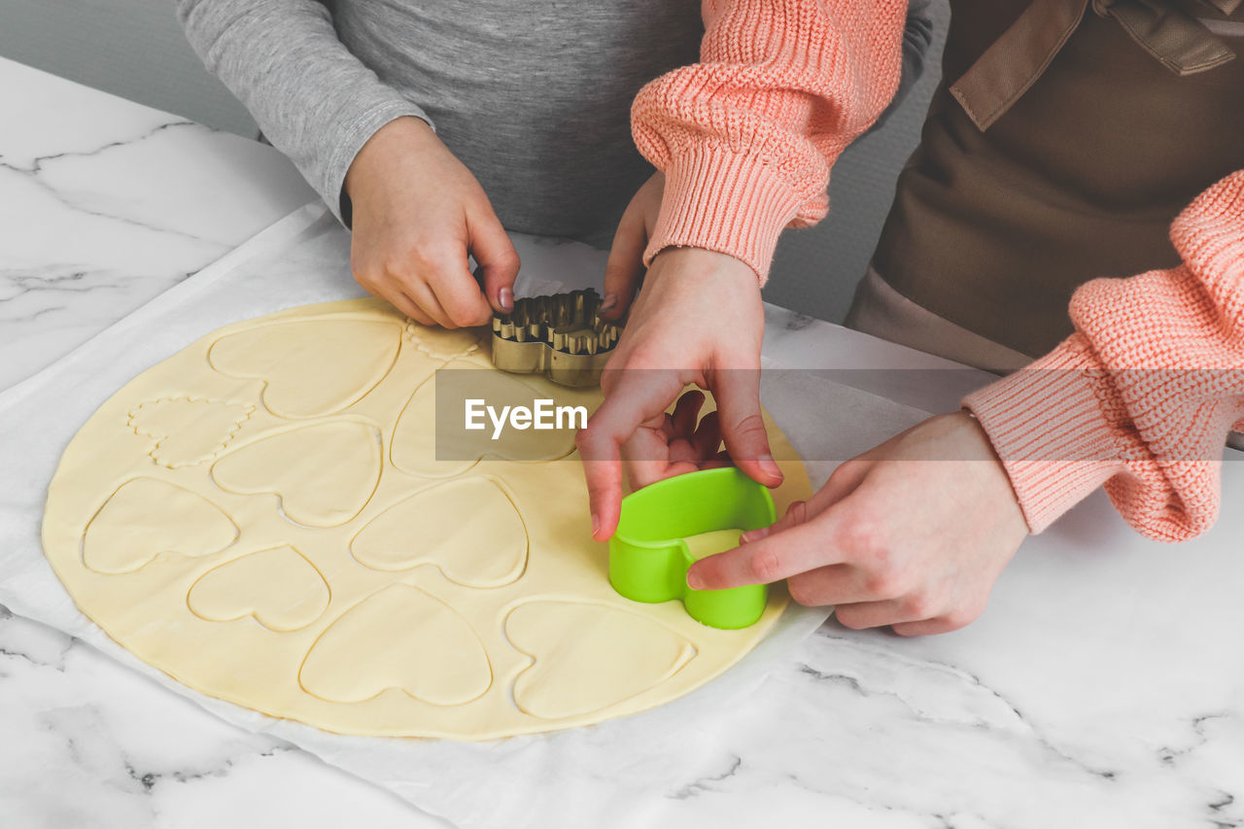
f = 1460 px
If I drew a straight line from the heart-shaped dough cutout at pixel x=590, y=655 to the knit sweater cuff at pixel x=1053, y=431, how long would it be? Answer: about 23.0 centimetres
What distance separates the flower-shaped metal cutter at pixel x=555, y=337 from the camera? Answer: about 78.8 centimetres
Work out how far the knit sweater cuff at pixel x=1053, y=431 is from the camera's viewpoint. Answer: about 65.4 centimetres
Depth of the spot at x=4, y=170 from the viewer? Answer: about 93.0 centimetres
What is the distance between the camera and the green plastic cookie cutter at pixel x=670, y=552? Answer: about 65.3 centimetres
I need to know if the rolled dough is closer than 50 centimetres to the camera. Answer: no
Find the distance between the spot at x=4, y=170 and the flower-shaped metal cutter at pixel x=555, y=337. Answer: about 40.2 centimetres
